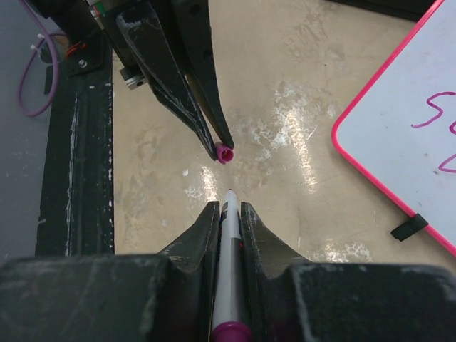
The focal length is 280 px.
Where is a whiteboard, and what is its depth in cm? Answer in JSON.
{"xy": [395, 132], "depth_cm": 27.6}
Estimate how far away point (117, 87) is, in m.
0.461
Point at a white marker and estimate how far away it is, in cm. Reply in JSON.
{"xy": [230, 316], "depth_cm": 7.4}
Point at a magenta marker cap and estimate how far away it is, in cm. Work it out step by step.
Location: (229, 331)
Edges: (211, 332), (251, 332)
Size in pixels = 251 - 211 = 40 px
True size ≈ 1.0 cm
Depth = focal length · true size / size in pixels = 280 · 1.0 / 40 = 7.0 cm
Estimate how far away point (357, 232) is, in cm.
29.7
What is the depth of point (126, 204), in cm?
37.6
